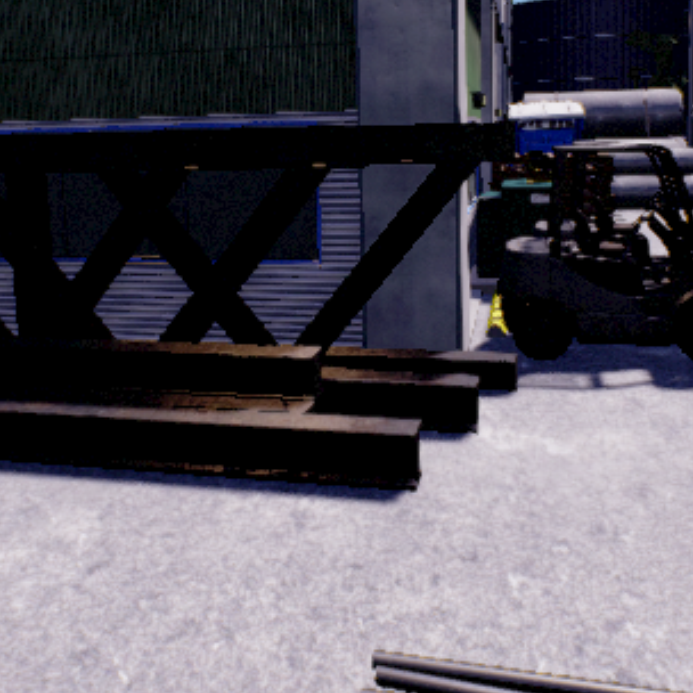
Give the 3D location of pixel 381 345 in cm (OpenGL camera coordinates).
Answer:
(37, 7, -743)

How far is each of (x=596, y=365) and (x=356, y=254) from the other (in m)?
2.69

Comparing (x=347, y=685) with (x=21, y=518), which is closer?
(x=347, y=685)

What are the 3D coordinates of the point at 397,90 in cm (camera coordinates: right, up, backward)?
(50, 247, -664)

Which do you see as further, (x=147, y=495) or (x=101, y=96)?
(x=101, y=96)

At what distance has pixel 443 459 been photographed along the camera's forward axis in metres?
5.62

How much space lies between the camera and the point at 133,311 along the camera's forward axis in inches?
324

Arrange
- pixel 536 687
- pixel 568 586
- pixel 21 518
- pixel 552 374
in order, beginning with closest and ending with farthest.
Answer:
pixel 536 687 → pixel 568 586 → pixel 21 518 → pixel 552 374

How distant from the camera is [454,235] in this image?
693 centimetres

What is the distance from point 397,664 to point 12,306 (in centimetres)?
672

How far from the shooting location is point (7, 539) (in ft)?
15.9

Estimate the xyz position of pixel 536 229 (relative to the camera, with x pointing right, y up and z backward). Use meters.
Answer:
(2.47, 1.56, -9.22)

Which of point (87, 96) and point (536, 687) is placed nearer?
point (536, 687)

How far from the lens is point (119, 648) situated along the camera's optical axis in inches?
152

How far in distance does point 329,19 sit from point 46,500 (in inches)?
191

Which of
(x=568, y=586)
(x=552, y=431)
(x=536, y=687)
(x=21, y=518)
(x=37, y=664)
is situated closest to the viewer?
(x=536, y=687)

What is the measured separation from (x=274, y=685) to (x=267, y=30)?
5.78 m

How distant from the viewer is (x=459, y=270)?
7.05 meters

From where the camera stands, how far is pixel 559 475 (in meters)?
5.30

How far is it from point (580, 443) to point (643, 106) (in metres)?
23.2

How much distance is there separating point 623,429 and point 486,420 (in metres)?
1.08

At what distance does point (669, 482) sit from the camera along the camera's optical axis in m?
5.14

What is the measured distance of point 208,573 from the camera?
14.4ft
